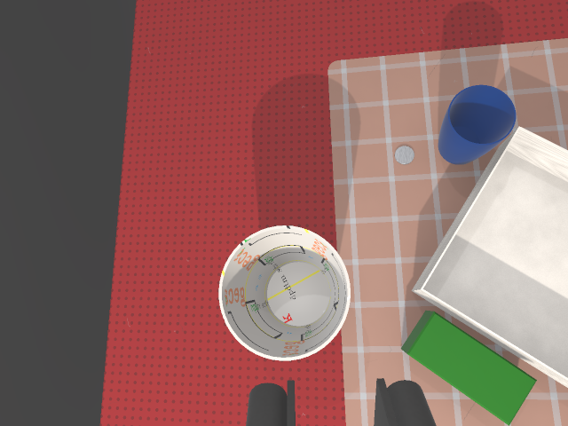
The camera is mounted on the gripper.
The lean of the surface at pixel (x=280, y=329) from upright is 9°.
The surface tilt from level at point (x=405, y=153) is 0°.
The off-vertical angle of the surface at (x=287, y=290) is 90°.
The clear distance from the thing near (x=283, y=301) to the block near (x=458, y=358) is 6.8 cm.
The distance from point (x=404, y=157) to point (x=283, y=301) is 18.9 cm.
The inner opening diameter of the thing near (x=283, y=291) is 9.5 cm.
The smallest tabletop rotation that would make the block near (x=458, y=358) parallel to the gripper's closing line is 36°.
